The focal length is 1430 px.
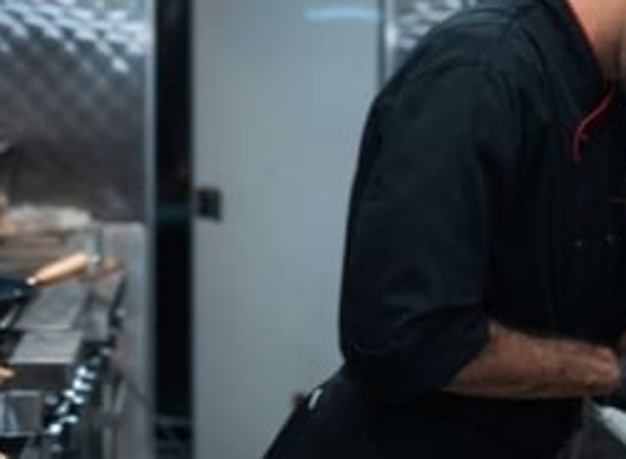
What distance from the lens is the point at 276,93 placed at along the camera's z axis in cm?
473

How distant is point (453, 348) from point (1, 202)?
3.01 meters

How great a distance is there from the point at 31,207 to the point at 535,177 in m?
3.04

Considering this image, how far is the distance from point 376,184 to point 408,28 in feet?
9.80

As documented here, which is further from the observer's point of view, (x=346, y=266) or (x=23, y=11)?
(x=23, y=11)

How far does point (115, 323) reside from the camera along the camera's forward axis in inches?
150

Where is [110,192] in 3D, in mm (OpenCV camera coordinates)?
(-649, -120, 4555)

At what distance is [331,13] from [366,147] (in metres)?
2.93

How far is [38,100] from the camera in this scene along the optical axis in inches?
178

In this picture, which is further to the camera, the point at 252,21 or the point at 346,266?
the point at 252,21

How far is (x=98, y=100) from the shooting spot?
14.9ft

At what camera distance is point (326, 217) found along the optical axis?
4764 millimetres

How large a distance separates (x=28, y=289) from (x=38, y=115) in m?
1.77

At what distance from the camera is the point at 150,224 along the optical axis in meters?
4.60

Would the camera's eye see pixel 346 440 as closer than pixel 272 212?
Yes

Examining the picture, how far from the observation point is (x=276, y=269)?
4.79 m

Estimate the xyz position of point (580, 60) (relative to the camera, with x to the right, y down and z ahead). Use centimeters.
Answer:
(33, -21, 181)

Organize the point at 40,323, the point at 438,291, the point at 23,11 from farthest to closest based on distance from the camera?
the point at 23,11
the point at 40,323
the point at 438,291

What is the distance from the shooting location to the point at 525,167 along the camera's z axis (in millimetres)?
1726

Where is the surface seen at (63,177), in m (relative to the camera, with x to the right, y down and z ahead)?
(-0.80, -0.17, 4.56)

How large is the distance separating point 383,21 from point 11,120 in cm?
124

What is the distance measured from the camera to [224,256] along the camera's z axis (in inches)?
190

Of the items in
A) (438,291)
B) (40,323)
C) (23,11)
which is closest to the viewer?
(438,291)
